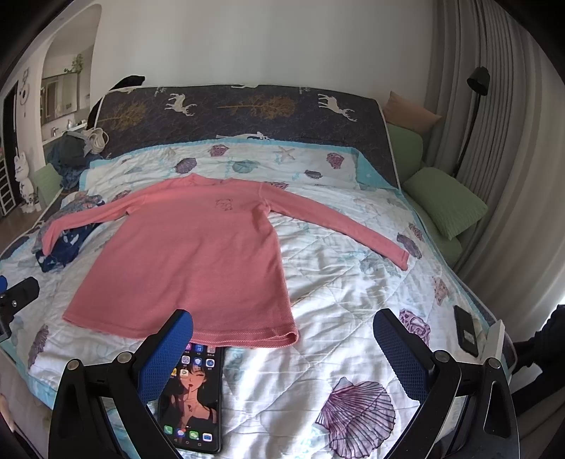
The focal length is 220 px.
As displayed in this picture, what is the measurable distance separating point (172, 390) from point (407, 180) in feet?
4.60

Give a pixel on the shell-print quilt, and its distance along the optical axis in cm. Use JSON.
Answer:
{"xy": [354, 282], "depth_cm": 34.6}

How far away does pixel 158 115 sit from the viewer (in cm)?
97.4

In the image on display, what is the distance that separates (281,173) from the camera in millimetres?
878

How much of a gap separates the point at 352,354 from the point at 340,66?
158.3 cm

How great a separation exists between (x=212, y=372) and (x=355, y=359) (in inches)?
6.83

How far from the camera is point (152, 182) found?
649mm

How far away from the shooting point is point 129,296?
259mm

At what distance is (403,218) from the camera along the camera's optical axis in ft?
2.41

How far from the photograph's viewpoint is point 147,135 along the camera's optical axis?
0.95 metres

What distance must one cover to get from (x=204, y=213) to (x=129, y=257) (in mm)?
195

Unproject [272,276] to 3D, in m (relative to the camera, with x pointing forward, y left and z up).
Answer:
(0.331, 0.018, -0.047)

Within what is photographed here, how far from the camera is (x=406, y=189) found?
1.11 meters

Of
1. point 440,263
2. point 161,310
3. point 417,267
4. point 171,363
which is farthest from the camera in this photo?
point 440,263

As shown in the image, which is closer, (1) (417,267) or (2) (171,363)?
(2) (171,363)

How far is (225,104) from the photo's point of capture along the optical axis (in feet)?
3.39

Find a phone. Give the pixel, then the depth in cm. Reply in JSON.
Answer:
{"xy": [192, 395], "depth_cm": 17.3}

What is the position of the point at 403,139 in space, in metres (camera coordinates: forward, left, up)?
(1.106, -0.749, 0.672)

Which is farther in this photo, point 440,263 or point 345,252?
point 440,263
